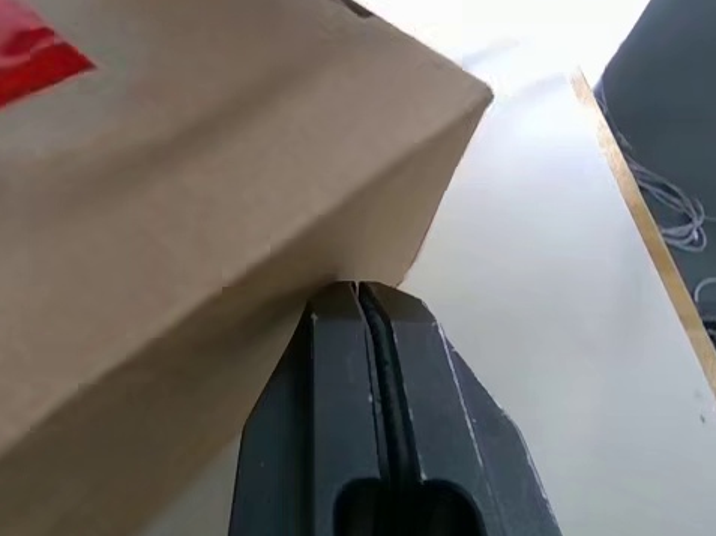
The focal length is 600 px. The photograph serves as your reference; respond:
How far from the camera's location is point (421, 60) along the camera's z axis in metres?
0.101

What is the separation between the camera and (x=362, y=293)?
87 millimetres

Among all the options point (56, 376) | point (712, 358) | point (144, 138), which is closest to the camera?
point (56, 376)

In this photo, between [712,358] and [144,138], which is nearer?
[144,138]

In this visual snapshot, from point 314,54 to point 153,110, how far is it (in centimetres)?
2.9

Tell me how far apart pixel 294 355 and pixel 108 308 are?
0.077 ft

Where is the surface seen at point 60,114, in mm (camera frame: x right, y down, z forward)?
(-43, -22, 82)

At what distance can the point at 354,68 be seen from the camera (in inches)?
3.81

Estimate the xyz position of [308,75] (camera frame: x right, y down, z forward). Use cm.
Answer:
(-0.8, -3.1, 9.4)

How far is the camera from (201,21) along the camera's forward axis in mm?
99

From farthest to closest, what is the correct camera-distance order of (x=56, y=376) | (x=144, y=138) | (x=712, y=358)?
(x=712, y=358)
(x=144, y=138)
(x=56, y=376)

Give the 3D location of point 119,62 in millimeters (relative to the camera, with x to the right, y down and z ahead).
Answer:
(-38, -33, 91)

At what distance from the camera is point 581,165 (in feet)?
0.648

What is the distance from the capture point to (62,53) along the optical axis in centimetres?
9.1

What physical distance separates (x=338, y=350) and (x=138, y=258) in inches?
1.01

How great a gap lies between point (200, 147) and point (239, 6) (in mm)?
36

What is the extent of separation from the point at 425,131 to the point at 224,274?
0.041 m

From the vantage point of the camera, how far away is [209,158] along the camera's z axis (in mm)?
81

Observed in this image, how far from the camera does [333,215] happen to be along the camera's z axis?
0.267 ft

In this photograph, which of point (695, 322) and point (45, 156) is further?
point (695, 322)

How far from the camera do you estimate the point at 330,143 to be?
8.6cm

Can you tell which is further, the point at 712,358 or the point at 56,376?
the point at 712,358

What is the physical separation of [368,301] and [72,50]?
2.44 inches
